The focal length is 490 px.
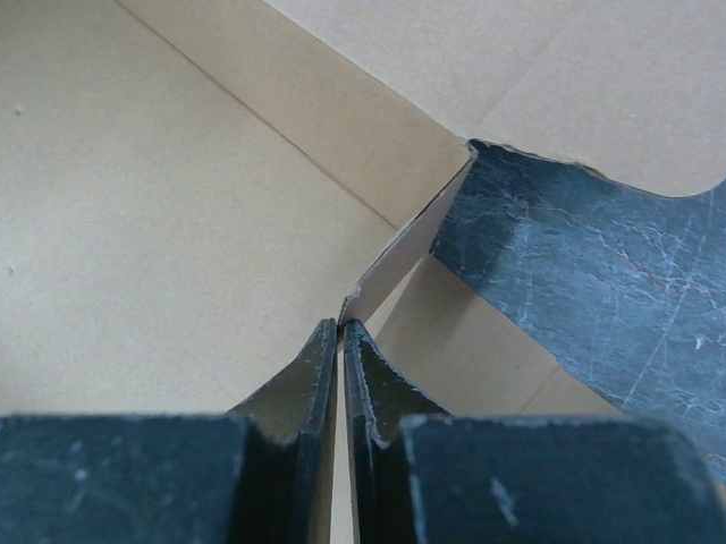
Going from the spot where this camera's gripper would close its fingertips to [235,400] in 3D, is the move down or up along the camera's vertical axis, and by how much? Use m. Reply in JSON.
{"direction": "down", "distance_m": 0.032}

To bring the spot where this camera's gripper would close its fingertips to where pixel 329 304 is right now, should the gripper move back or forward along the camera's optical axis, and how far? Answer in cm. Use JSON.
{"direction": "forward", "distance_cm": 4.2}

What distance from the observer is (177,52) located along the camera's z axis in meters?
0.23

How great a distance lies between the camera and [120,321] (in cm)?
19.7

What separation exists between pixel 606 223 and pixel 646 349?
4.8 centimetres

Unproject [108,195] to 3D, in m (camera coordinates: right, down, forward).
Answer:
(-0.112, -0.034, 0.211)

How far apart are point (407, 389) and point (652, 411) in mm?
127

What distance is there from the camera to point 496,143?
0.654 feet

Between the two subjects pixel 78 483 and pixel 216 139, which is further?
pixel 216 139

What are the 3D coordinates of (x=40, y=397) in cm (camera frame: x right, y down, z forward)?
(-13.1, 5.1, 19.3)

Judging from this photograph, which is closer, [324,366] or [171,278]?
[324,366]

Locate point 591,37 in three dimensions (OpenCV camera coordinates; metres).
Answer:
(0.096, -0.098, 0.208)

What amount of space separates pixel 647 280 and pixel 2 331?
0.850ft

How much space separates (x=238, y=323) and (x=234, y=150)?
76 millimetres

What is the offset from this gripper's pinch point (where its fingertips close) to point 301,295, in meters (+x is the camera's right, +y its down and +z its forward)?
(-0.017, -0.008, 0.044)

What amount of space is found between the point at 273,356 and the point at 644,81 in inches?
7.29

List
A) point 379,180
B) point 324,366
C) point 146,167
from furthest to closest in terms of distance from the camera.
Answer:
point 146,167, point 379,180, point 324,366

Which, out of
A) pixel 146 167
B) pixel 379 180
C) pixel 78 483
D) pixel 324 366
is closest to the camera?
pixel 78 483

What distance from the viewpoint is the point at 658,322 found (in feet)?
0.59

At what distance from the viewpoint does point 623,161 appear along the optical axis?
0.637 ft

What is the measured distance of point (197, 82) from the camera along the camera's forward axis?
0.22 m

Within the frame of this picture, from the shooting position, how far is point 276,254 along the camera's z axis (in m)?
0.20

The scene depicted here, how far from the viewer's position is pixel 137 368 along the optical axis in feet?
0.63

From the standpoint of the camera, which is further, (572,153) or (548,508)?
(572,153)

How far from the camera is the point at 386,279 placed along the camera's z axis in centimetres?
16.3

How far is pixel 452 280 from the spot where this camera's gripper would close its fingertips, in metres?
0.06

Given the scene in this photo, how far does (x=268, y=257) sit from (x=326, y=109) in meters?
0.06
